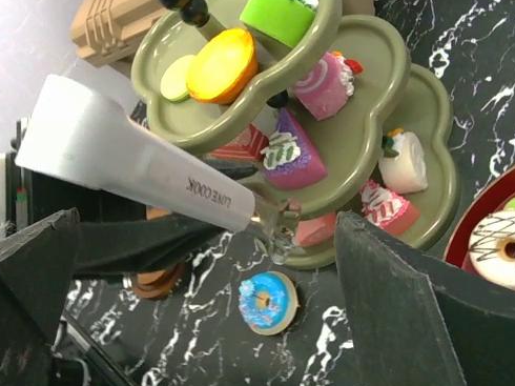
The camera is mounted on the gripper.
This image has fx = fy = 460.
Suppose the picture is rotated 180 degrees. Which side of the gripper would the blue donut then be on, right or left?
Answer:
left
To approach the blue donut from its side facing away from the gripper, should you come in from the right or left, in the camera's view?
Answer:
right
